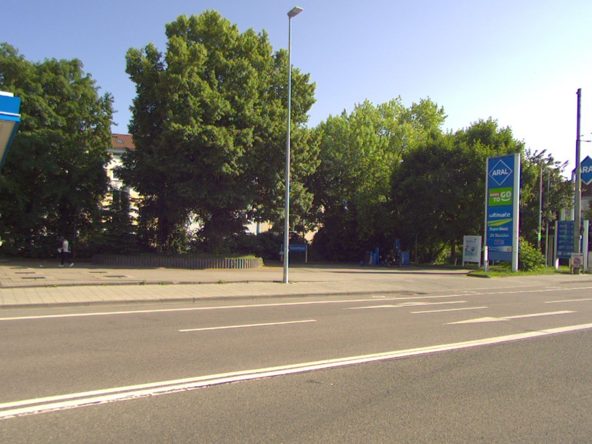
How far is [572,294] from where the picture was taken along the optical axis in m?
16.3

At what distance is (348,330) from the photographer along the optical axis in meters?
8.00

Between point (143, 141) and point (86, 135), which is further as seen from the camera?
point (86, 135)

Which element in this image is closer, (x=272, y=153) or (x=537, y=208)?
(x=272, y=153)

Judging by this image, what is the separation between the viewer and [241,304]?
11522 mm

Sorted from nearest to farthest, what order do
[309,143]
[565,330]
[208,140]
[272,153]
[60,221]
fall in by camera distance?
1. [565,330]
2. [208,140]
3. [272,153]
4. [309,143]
5. [60,221]

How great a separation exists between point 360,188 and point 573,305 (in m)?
28.9

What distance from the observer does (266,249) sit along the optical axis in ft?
143

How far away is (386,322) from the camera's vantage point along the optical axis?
29.7 feet

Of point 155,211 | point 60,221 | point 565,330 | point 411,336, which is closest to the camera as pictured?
point 411,336

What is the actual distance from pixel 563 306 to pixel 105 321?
36.4 ft

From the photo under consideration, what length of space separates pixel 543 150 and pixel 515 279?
2122 cm

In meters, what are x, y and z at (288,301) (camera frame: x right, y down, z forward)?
(-0.23, 2.00, 12.11)

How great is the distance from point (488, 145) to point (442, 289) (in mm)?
23018

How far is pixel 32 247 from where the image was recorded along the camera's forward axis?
3311cm

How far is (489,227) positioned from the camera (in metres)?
30.3

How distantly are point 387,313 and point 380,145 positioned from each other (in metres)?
38.2

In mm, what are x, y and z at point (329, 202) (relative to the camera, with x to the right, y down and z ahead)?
(3343, -1902, 48437)

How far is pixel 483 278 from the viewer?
23192 mm

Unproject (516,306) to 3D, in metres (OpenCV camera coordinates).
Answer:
(5.38, 2.02, 12.17)

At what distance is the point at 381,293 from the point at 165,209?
788 inches

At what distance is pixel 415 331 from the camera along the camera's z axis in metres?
8.15

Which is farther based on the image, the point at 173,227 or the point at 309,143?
the point at 173,227
